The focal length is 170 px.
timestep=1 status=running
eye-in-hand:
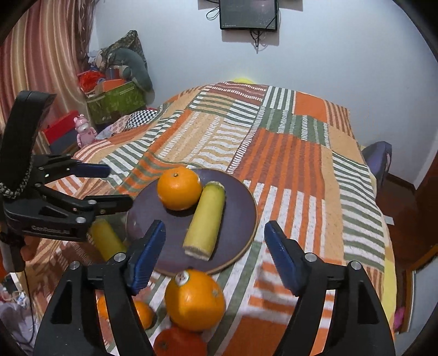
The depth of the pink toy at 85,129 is 71.8cm.
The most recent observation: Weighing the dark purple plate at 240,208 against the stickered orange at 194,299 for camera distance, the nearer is the stickered orange.
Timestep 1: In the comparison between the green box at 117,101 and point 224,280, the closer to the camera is point 224,280.
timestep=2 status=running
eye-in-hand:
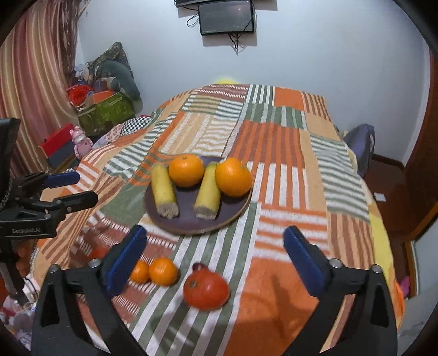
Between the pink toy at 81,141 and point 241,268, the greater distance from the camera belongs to the pink toy at 81,141.
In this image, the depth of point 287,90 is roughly 57.8cm.
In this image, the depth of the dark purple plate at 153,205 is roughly 28.0cm.
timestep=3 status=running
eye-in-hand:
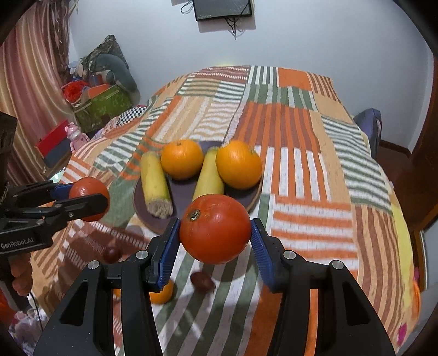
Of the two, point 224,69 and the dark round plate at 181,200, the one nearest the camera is the dark round plate at 181,200.
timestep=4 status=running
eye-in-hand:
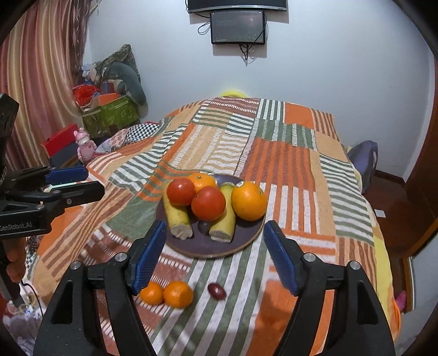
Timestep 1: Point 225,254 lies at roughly 18.9cm from the camera.
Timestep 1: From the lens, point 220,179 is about 28.2cm away.
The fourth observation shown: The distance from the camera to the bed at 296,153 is 42.5cm.
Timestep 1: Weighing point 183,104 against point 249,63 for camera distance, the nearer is point 183,104.
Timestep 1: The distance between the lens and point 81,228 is 9.1cm.
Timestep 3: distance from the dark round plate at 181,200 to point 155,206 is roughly 4.2cm
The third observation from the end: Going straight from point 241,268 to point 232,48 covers 136.3cm.
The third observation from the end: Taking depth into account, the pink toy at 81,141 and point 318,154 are 112.4cm apart.
